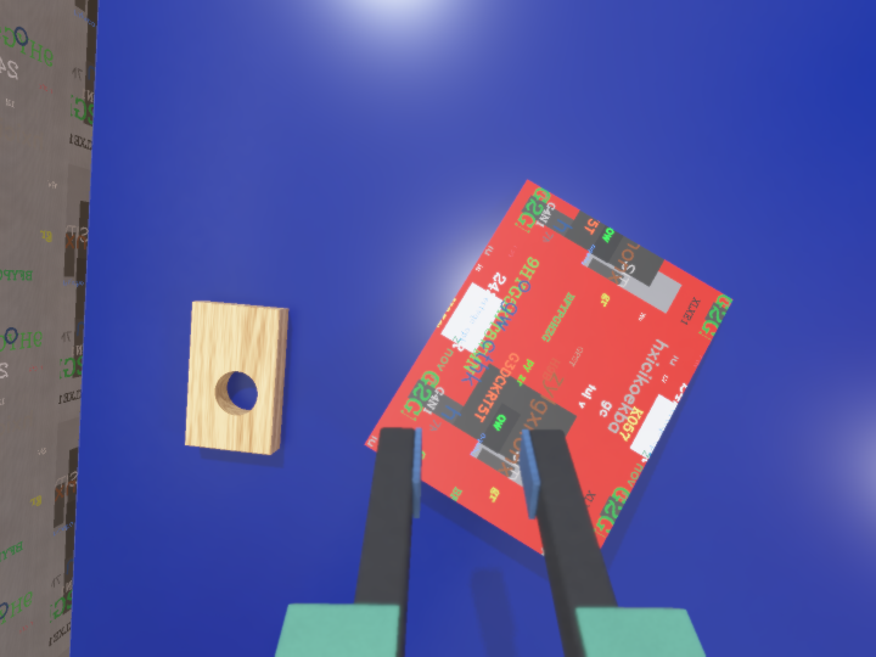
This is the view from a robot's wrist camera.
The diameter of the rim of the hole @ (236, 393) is 1.9 centimeters.
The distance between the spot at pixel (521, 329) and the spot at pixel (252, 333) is 11.1 centimeters.
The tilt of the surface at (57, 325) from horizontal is 90°.
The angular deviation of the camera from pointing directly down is 7°.
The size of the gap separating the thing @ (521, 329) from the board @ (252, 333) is 4.4 centimeters.
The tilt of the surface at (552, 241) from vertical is 76°.
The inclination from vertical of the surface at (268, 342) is 90°.
